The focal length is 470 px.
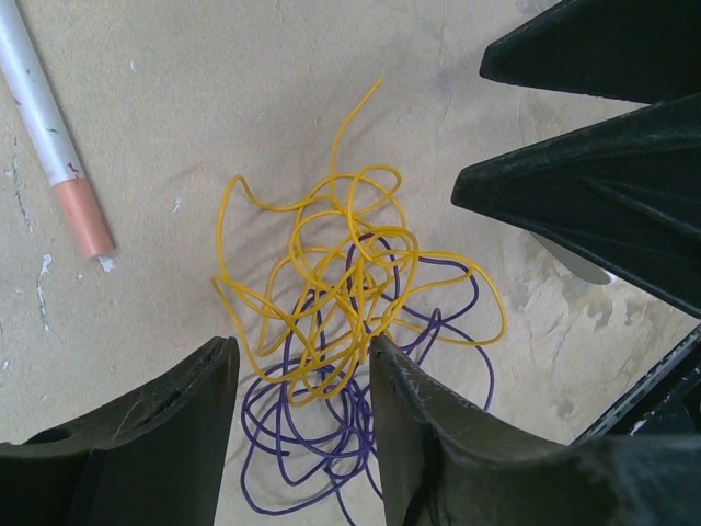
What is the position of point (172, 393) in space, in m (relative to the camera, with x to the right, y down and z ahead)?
(-0.036, 0.026, 0.092)

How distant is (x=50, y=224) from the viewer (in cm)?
17.9

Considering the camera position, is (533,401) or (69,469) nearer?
(69,469)

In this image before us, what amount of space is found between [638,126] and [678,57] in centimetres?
7.5

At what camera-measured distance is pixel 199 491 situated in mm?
99

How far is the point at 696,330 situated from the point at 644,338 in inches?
2.16

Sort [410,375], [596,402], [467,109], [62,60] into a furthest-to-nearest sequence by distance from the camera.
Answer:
[596,402] → [467,109] → [62,60] → [410,375]

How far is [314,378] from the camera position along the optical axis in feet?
0.74

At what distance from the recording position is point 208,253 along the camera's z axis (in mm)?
204

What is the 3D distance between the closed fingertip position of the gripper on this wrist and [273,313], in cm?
7.1

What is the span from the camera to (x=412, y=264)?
240 mm

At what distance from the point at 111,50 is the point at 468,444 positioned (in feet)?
0.65

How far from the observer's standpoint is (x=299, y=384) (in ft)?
0.73

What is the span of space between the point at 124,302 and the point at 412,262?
0.445ft

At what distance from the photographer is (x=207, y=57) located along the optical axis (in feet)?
0.66

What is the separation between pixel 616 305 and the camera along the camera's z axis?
0.31 meters

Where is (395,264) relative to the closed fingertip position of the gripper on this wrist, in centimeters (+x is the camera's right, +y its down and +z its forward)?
(3.7, -2.5, 8.8)

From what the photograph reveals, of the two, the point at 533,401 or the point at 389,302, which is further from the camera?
the point at 533,401

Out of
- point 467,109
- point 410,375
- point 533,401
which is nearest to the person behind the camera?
point 410,375

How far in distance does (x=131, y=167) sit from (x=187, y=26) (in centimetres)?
6.5

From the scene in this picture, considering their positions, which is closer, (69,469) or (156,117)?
(69,469)

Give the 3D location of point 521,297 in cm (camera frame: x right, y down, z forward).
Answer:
(9.9, 2.0, 27.8)

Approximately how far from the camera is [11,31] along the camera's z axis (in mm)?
163

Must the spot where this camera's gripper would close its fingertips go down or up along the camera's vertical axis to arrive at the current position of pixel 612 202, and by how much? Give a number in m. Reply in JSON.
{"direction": "up", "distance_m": 0.042}

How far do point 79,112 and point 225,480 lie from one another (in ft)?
0.56

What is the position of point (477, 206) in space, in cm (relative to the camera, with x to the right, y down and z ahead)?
(3.8, -1.7, 14.4)

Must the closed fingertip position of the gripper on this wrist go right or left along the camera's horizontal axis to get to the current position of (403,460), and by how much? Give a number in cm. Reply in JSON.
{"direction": "right", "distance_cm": 2.5}
